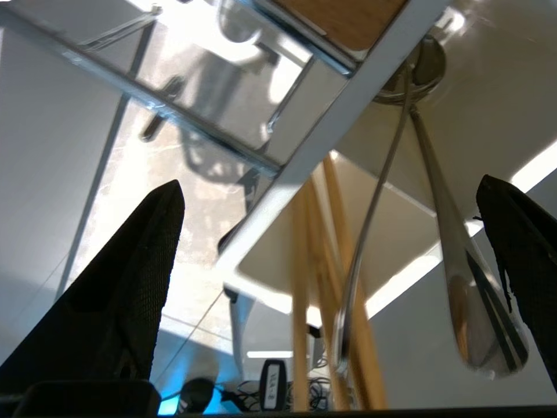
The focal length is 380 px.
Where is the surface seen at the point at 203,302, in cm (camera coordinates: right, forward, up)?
(-21.5, 110.1, -27.0)

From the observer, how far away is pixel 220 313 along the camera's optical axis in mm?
1126

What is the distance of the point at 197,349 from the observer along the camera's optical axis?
4.094 ft

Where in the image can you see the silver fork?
(455,249)

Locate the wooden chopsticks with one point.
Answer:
(333, 301)

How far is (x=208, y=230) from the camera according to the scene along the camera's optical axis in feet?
3.076

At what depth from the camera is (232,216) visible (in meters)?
0.910

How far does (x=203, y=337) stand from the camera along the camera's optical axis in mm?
1202

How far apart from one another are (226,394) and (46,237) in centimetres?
85.5

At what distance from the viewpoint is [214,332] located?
46.75 inches

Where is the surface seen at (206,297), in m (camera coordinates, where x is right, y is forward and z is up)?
(-0.204, 1.086, -0.253)

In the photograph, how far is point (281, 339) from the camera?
764 mm

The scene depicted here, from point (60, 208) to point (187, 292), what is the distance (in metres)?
0.385

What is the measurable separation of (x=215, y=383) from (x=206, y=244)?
68.5cm

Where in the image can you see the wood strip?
(351,18)

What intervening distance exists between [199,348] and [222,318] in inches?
7.34

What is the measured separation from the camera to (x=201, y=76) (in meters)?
0.709
